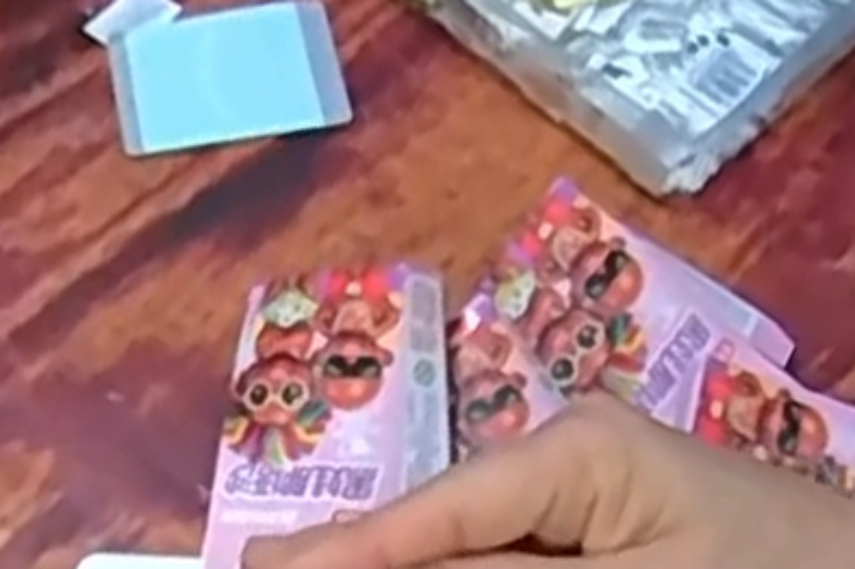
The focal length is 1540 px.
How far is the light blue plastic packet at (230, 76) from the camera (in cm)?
61.6
